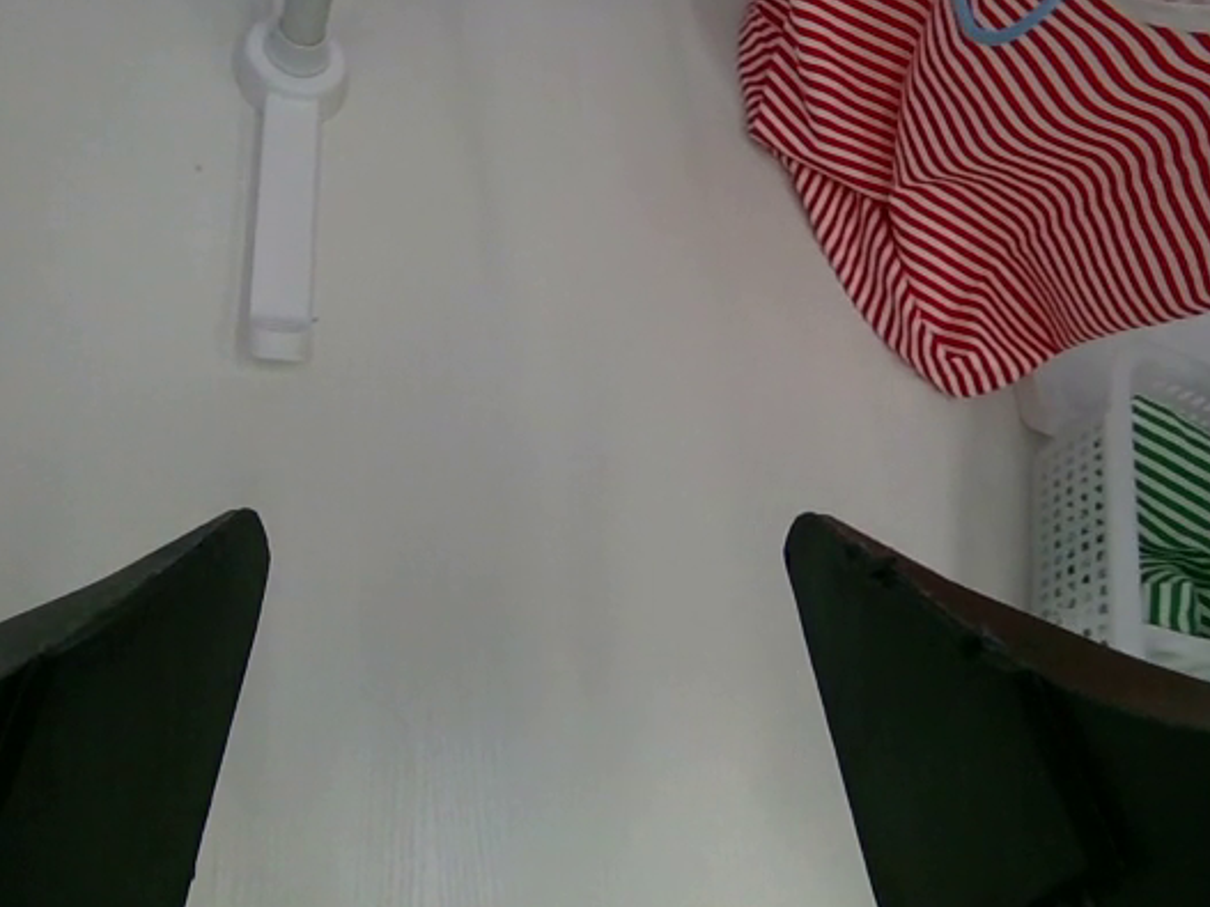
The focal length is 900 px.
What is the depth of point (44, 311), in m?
0.428
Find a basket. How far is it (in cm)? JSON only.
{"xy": [1084, 510], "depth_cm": 52.3}
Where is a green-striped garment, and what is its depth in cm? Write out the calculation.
Location: (1208, 504)
Edges: (1205, 430), (1205, 637)
Span in the image = 637 - 430 = 207 px
Actual span ≈ 12.0 cm
Depth = focal length × actual span / span in the image = 900 × 12.0 / 207 = 52.2 cm
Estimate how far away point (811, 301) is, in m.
0.594
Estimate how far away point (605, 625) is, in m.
0.466
